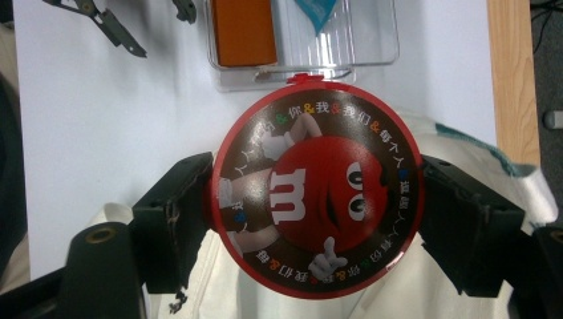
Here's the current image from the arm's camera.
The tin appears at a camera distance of 8.8 cm.
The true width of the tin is 6.5 cm.
